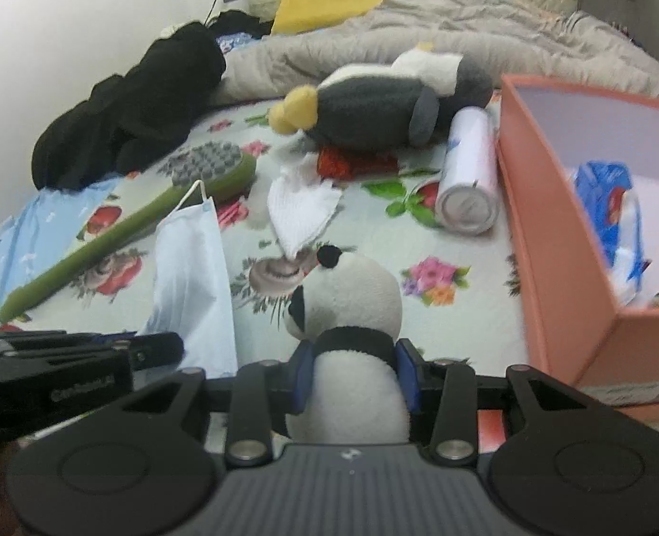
Q: Check whether the distance from the camera to the panda toy at [347, 312] exceeds 2.5 inches. (yes/no)
A: Yes.
Q: Give the depth of the spray can at [469, 183] relative to the camera. I need it in inches. Answer in a sentence.
A: The photo places the spray can at [469, 183] at a depth of 11.4 inches.
Q: I want to know how far the surface at [125, 327] is from the camera. I need it in inches. Answer in a sentence.
A: Looking through the camera, the surface at [125, 327] is about 12.3 inches away.
Q: Which one is less deep in the scene, the surface at [76, 92] or the orange box at [557, 273]? Answer in a sentence.
A: Weighing the surface at [76, 92] against the orange box at [557, 273] for camera distance, the nearer is the orange box at [557, 273].
Q: What's the camera depth reading for the surface at [329, 486] (inches)? Answer in a sentence.
A: The camera sees the surface at [329, 486] at a depth of 2.1 inches.
Q: I wonder if the surface at [607, 282] is further away from the camera than the surface at [588, 417]. (yes/no)
A: Yes.
